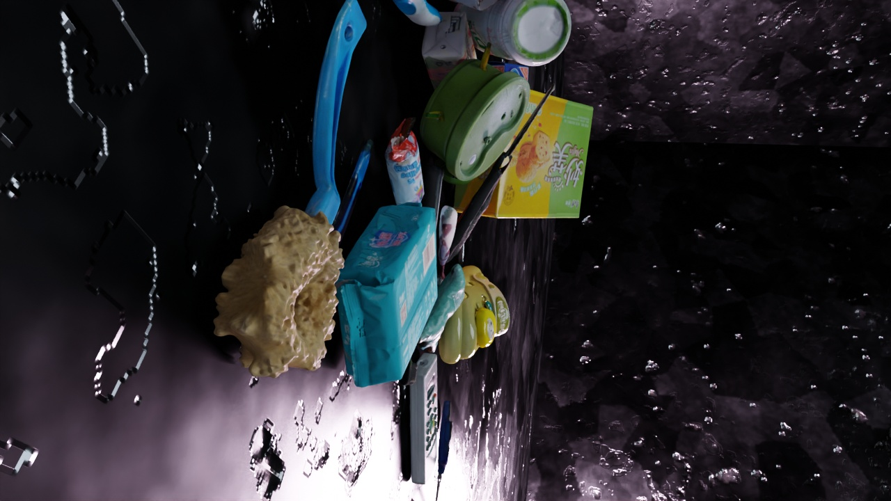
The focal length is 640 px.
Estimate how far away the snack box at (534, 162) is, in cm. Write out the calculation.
Edge pixels: (455, 188), (583, 188)
Real span parallel to the image plane ≈ 16.6 cm
Span in pixels = 583 - 455 = 128 px
Distance from the camera = focal length × real span / span in pixels = 640 × 16.6 / 128 = 83.0 cm
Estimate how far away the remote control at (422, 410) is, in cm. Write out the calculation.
Edge pixels: (425, 352), (424, 484)
Real span parallel to the image plane ≈ 14.2 cm
Span in pixels = √((425 - 424)² + (484 - 352)²) = 132 px
Distance from the camera = focal length × real span / span in pixels = 640 × 14.2 / 132 = 68.8 cm
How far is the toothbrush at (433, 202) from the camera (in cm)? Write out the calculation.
Edge pixels: (436, 157), (412, 381)
Real span parallel to the image plane ≈ 21.7 cm
Span in pixels = √((436 - 412)² + (381 - 157)²) = 225 px
Distance from the camera = focal length × real span / span in pixels = 640 × 21.7 / 225 = 61.7 cm
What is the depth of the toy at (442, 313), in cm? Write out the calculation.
Edge pixels: (461, 265), (430, 350)
Real span parallel to the image plane ≈ 9.7 cm
Span in pixels = √((461 - 430)² + (350 - 265)²) = 90 px
Distance from the camera = focal length × real span / span in pixels = 640 × 9.7 / 90 = 69.0 cm
